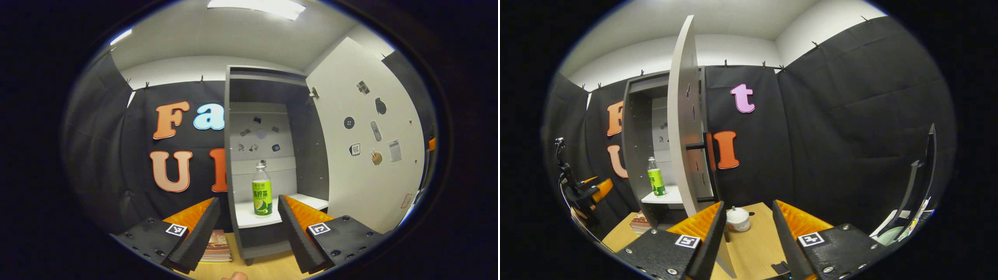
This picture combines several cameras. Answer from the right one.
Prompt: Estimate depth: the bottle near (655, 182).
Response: About 51.0 centimeters.

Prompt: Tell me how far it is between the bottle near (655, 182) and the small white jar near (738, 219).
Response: About 47.9 centimeters.

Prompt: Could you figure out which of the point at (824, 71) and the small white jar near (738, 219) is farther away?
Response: The point at (824, 71).

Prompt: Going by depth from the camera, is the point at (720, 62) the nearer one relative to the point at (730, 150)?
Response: No.

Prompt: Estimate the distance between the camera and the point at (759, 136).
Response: About 119.6 centimeters.

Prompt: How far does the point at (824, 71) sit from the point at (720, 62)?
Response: About 147.3 centimeters.

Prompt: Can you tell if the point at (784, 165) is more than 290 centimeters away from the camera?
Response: No.

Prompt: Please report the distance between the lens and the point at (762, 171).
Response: About 117.1 centimeters.

